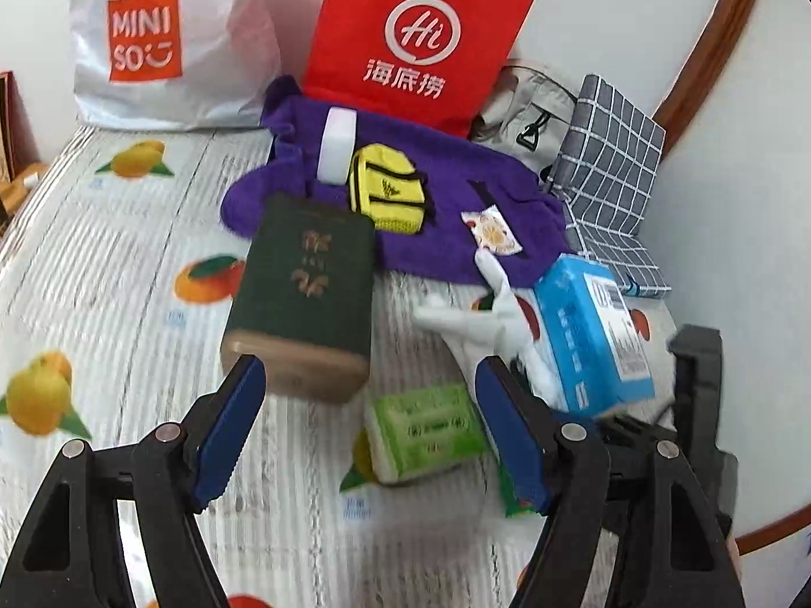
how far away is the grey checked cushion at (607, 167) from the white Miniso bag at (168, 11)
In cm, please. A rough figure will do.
57 centimetres
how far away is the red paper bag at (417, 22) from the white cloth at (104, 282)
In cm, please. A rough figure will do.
39 centimetres
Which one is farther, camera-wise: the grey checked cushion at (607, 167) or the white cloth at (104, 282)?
the grey checked cushion
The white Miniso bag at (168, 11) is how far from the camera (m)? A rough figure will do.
0.20 metres
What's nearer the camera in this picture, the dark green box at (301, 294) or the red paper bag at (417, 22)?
the dark green box
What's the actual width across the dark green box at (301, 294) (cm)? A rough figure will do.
8 centimetres
